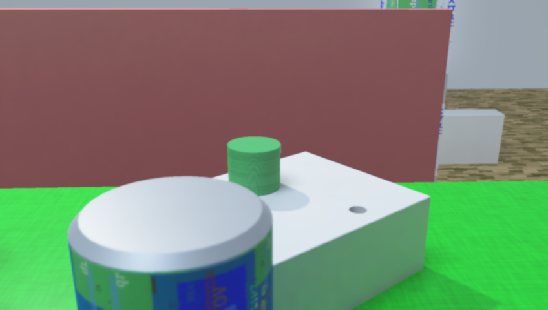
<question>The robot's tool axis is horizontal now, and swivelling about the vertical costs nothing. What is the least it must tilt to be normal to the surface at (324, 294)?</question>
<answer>0°</answer>
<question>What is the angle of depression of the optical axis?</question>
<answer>19°</answer>
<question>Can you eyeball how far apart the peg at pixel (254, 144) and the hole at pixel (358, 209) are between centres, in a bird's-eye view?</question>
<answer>7.5 centimeters</answer>
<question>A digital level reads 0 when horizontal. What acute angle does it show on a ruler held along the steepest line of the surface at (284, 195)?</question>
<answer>0°</answer>
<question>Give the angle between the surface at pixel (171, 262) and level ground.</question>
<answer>45°</answer>
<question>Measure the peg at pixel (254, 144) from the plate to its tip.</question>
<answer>3.0 centimeters</answer>
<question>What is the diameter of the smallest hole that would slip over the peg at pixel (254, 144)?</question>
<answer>3.5 centimeters</answer>
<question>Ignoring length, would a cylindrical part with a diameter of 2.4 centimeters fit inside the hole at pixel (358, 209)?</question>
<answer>no</answer>
